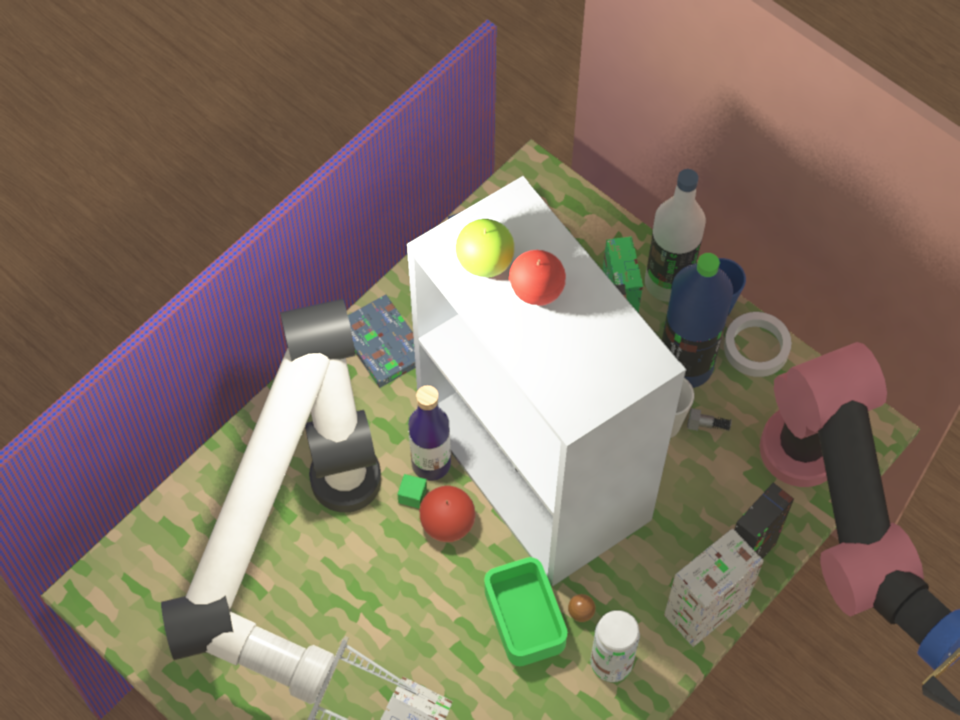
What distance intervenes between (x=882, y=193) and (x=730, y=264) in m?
0.271

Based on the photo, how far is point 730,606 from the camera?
8.389 feet

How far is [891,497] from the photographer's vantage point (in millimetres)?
3275

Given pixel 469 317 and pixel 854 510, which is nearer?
pixel 469 317

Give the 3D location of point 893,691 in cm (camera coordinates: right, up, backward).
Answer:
(78.6, -63.0, -341.7)

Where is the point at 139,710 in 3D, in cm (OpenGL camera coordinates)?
(-64.4, -66.3, -339.7)

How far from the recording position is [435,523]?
2.609 m

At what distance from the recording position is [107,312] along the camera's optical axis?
3.793 m

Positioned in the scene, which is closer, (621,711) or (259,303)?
(621,711)

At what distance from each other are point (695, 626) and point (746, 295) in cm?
79.6

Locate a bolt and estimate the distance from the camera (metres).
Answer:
(706, 421), 2.731 metres

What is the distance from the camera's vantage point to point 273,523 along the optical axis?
2.679 metres

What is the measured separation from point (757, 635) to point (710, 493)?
2.804 ft

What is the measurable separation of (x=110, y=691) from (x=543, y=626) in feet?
3.593

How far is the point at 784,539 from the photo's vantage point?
105.06 inches

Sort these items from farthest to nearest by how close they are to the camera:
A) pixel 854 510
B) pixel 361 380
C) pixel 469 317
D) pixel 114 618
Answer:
1. pixel 361 380
2. pixel 114 618
3. pixel 854 510
4. pixel 469 317

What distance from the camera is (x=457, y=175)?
3.091 metres

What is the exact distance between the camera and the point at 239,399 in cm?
296.8
